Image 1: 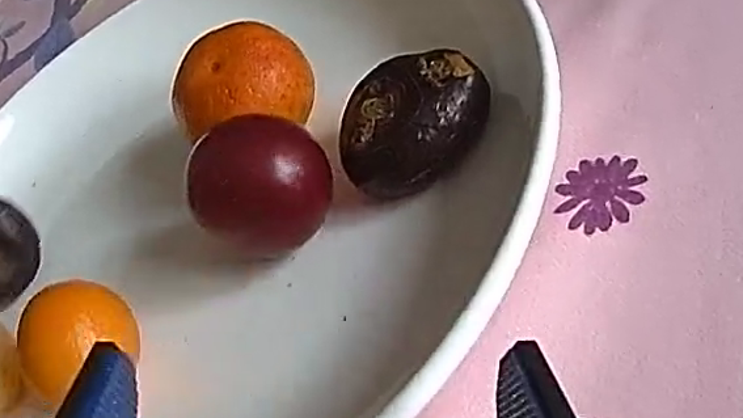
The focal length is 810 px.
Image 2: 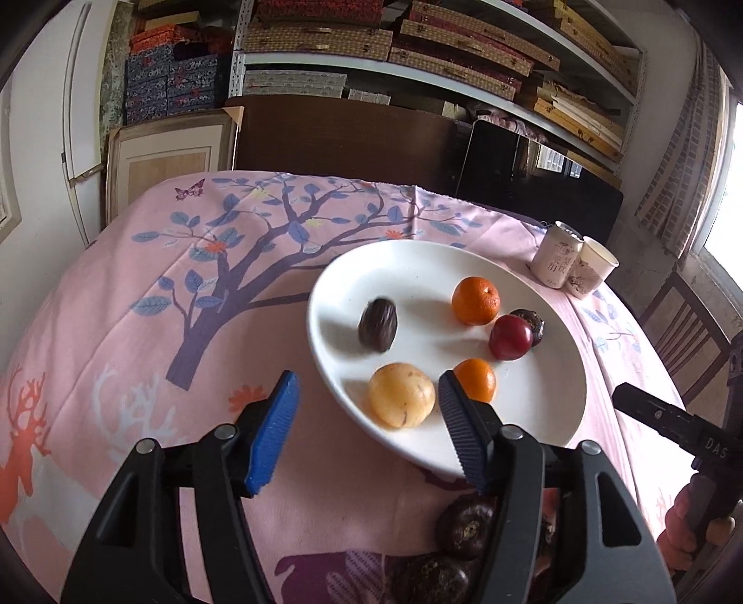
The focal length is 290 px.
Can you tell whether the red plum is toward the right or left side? right
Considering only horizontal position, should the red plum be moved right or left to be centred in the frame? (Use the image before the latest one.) right
